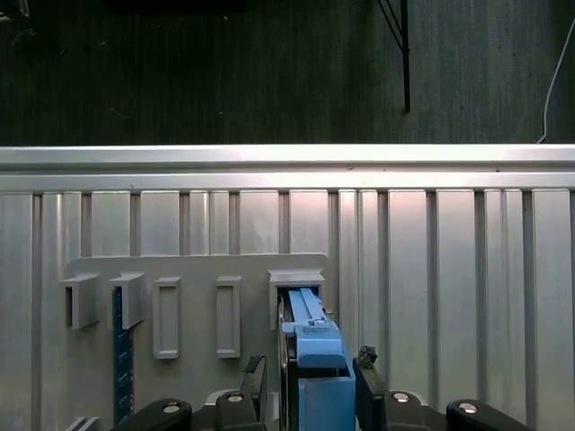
[request] So how far away from us is the surface at (25, 168) in this picture? Round it.
[reply] Approx. 28cm
[request] From the camera, how far is the surface at (55, 229)? Round it.
[reply] Approx. 28cm
[request] For this image, determine the depth of the surface at (139, 139). Round it.
[reply] Approx. 110cm
[request] Is the surface at (521, 127) at less than 200cm from the camera?
[reply] Yes
[request] What's the range from the camera to the surface at (464, 118)? Round it.
[reply] Approx. 113cm
[request] Less than 20cm from the camera: is that where the surface at (375, 243) is?
[reply] No
